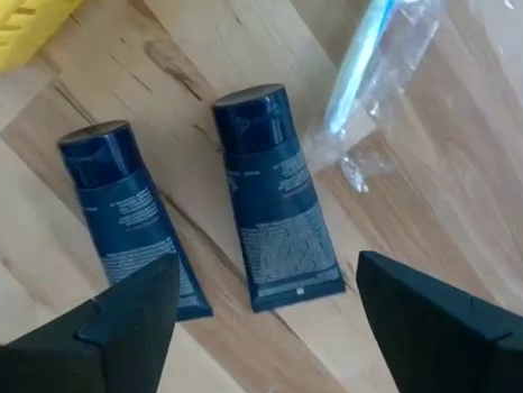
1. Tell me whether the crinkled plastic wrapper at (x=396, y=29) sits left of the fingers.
no
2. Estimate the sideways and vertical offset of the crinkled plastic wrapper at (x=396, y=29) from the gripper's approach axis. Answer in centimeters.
Shift 5 centimeters to the right and 7 centimeters up.
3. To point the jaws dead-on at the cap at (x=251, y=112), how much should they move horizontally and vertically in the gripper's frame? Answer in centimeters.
The alignment correction needed for the cap at (x=251, y=112) in the gripper's frame is 1 centimeter to the left and 4 centimeters up.
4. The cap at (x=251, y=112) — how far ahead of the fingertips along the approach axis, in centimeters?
4 centimeters in the pointing direction.
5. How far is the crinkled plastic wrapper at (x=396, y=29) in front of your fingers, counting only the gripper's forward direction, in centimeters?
6 centimeters or so.
